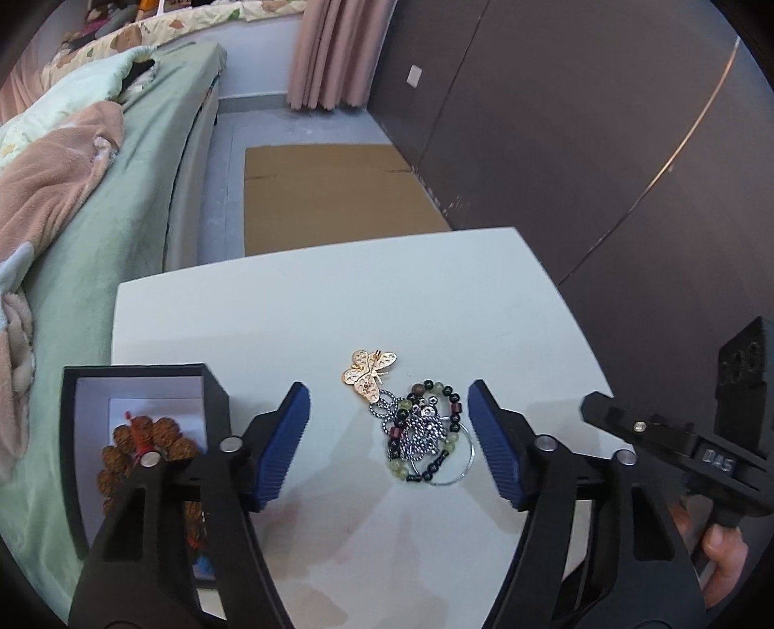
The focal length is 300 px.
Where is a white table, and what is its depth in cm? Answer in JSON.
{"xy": [315, 315], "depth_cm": 22.3}
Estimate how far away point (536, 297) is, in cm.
29.4
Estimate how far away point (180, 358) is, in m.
0.17
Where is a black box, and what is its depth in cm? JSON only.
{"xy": [144, 387], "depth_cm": 12.9}
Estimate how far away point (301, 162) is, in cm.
103.9
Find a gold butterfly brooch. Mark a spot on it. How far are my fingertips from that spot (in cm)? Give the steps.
Where the fingertips would meet: at (386, 387), depth ≈ 13.1 cm
Gold butterfly brooch: at (369, 374), depth ≈ 20.7 cm
Forward = object depth - fingertip depth = 20.7 - 13.1 = 7.6 cm
Right of the fingertips ≈ -1.2 cm
Down from the fingertips ≈ 1.0 cm
Distance = √(forward² + right² + down²) = √(7.6² + (-1.2)² + 1.0²) = 7.8 cm
